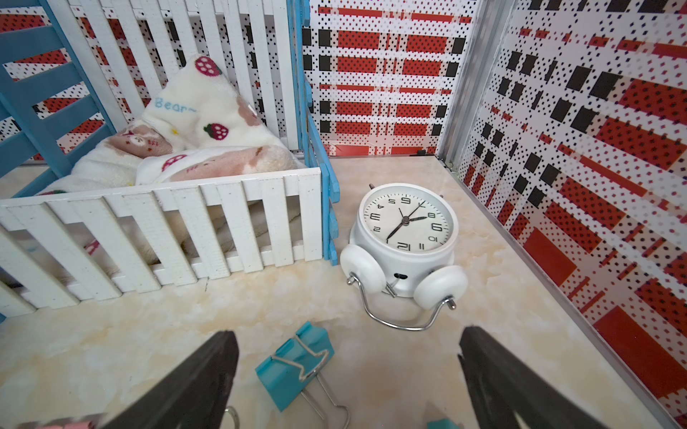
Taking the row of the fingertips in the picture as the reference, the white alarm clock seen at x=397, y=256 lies above it.
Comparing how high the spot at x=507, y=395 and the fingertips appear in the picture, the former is lower.
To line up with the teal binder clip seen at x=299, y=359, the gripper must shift left.
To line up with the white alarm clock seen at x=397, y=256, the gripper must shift right.
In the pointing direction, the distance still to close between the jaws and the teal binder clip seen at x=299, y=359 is 4.6 cm.
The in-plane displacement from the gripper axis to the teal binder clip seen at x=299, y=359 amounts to 3.4 cm to the left and 7.7 cm down.
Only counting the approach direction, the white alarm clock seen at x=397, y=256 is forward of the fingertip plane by 11.3 cm.
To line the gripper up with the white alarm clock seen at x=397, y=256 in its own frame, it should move 4.5 cm to the right and 4.2 cm down.
